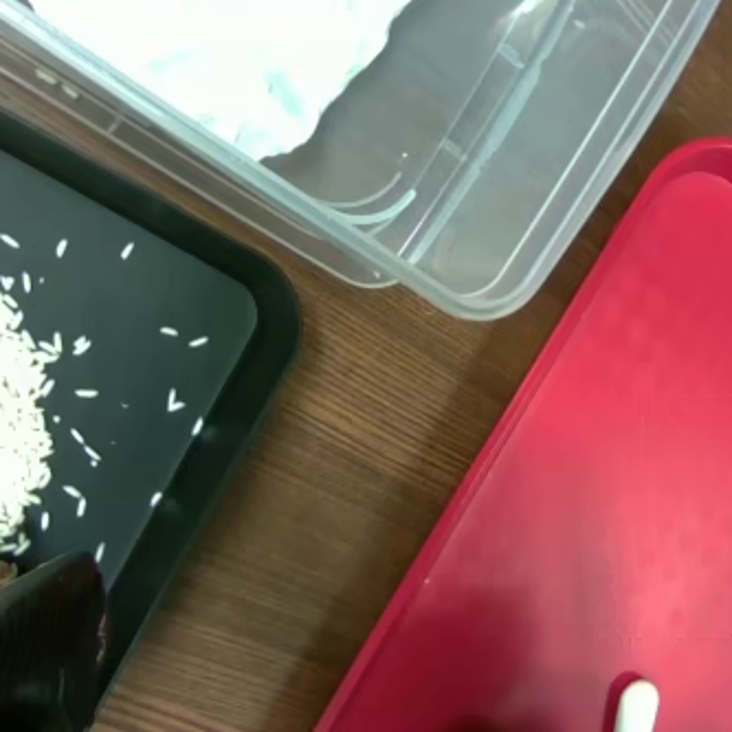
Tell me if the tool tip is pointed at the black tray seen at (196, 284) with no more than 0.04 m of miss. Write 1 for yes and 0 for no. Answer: 0
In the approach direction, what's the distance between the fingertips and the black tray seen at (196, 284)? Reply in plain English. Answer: The fingertips would come level with the black tray seen at (196, 284) after a forward move of 0.170 m.
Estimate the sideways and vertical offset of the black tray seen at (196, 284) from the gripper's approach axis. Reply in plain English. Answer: To line the gripper up with the black tray seen at (196, 284) in its own frame, it should move 0.095 m left and 0.024 m down.
